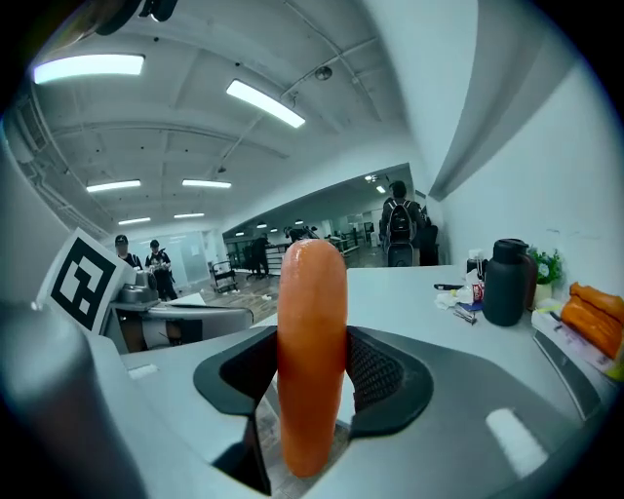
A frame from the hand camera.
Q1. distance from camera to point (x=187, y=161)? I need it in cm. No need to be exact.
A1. approx. 263cm

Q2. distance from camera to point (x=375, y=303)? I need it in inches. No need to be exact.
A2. approx. 21in

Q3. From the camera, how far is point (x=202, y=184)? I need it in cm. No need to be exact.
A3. approx. 270cm

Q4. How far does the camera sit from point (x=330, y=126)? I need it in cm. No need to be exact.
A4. approx. 247cm

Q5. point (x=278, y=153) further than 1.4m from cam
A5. yes

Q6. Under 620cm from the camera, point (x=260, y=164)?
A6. yes

